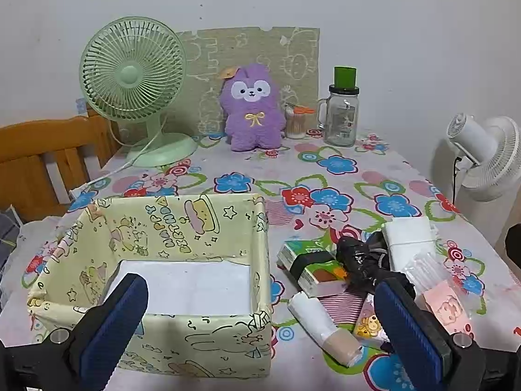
Input: If a cursor that belongs on the purple plush toy sat on the green fan instead, which way would it be off, left or right?
Output: left
Input: In a mirror-image copy of the picture, is the purple plush toy farther right than the green fan?
Output: no
